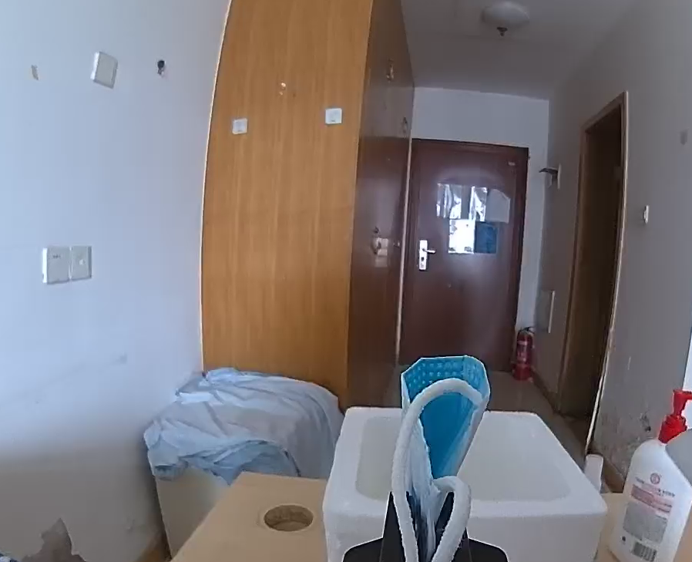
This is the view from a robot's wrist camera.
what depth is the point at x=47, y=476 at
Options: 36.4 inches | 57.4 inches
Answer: 36.4 inches
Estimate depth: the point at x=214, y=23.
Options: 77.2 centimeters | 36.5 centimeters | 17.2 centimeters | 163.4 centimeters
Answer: 163.4 centimeters
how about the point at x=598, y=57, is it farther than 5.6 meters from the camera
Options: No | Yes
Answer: No
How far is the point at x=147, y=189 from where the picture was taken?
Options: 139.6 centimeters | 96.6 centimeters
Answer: 139.6 centimeters
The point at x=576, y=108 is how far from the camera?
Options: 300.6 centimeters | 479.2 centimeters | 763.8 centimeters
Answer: 300.6 centimeters
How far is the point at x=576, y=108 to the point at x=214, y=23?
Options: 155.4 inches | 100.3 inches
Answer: 100.3 inches
